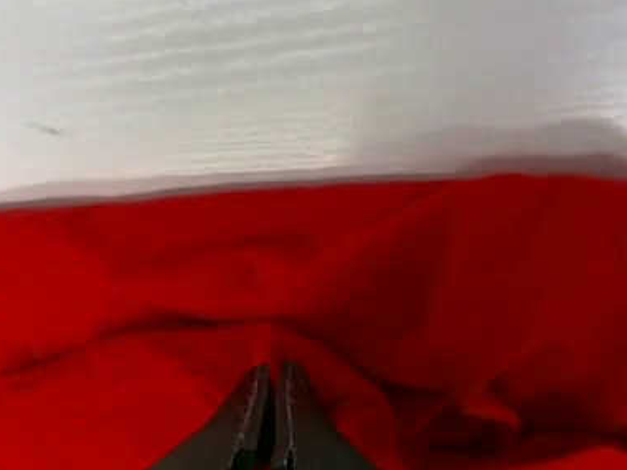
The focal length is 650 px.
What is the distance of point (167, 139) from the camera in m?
0.172

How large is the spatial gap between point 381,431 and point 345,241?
0.172ft

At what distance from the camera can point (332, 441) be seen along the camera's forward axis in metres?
0.094

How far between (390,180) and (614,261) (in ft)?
0.177

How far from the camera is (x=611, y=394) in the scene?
158mm

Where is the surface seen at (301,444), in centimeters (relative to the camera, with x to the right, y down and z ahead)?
(-0.2, 3.0, 9.2)

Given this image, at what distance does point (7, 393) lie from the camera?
0.220 metres

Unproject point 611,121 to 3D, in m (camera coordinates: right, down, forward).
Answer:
(0.062, -0.024, 0.140)

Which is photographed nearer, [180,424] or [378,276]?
[378,276]

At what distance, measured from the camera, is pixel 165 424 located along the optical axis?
202mm

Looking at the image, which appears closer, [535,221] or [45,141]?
[535,221]

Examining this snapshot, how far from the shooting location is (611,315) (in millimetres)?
151

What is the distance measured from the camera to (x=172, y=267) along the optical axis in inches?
6.94

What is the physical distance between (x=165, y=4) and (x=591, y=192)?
103 mm

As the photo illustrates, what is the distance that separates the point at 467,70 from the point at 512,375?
2.92 inches

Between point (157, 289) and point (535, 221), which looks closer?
point (535, 221)

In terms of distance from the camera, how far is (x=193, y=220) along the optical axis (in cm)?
17.3

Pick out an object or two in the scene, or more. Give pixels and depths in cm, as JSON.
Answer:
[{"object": "red cloth", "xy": [17, 305], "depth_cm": 20.0}]
